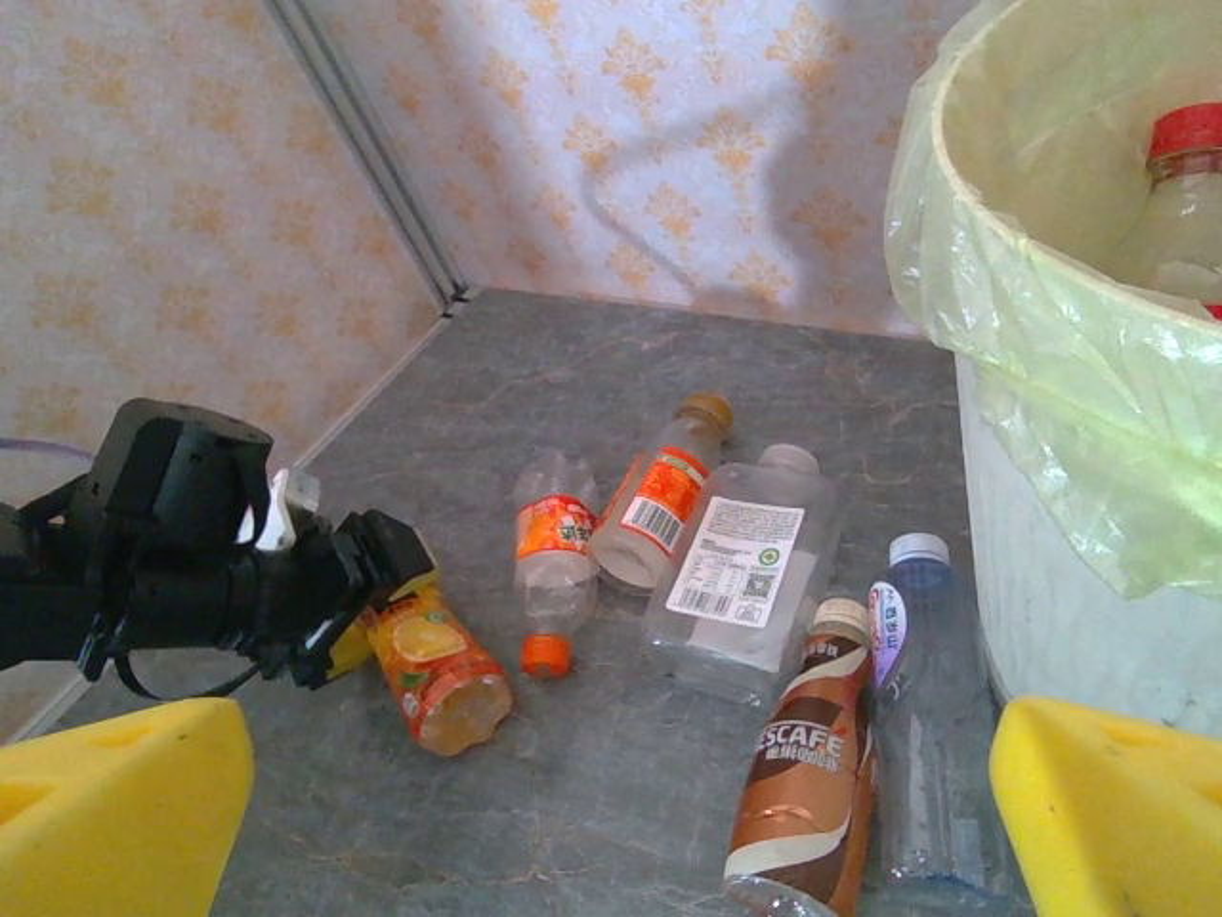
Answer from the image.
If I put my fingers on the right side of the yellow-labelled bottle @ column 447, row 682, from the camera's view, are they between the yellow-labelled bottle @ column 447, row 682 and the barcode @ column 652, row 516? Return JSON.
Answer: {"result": "yes"}
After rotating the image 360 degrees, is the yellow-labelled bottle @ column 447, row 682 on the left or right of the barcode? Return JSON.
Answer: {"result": "left"}
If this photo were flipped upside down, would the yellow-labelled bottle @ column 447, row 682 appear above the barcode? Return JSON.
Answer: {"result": "yes"}
